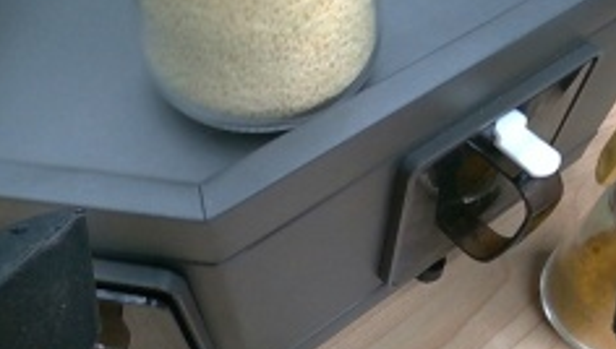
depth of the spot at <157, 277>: 4.9 inches.
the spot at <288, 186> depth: 4.8 inches.
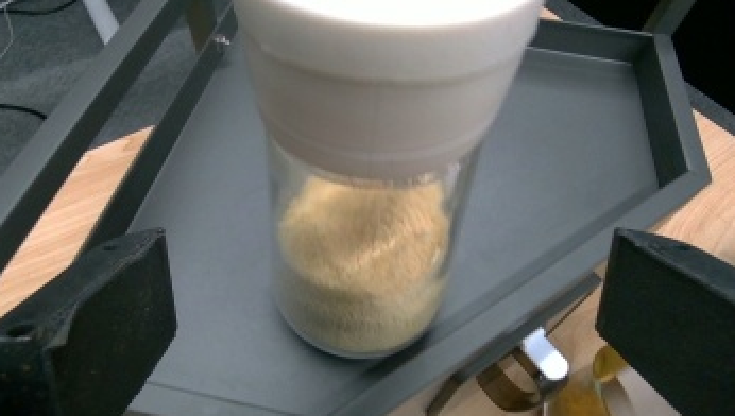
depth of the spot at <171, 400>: 5.2 inches.
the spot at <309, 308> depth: 5.5 inches.
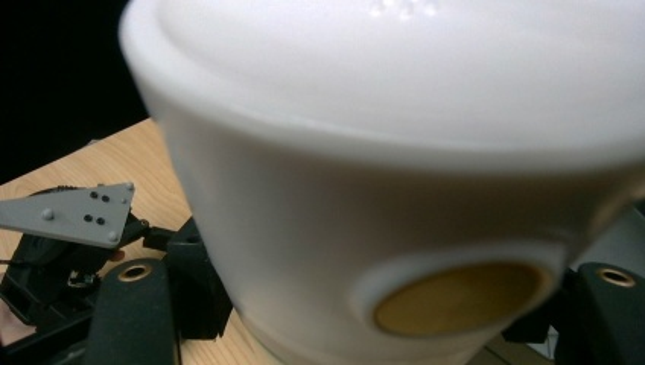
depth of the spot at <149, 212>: 13.0 inches.
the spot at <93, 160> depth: 15.6 inches.
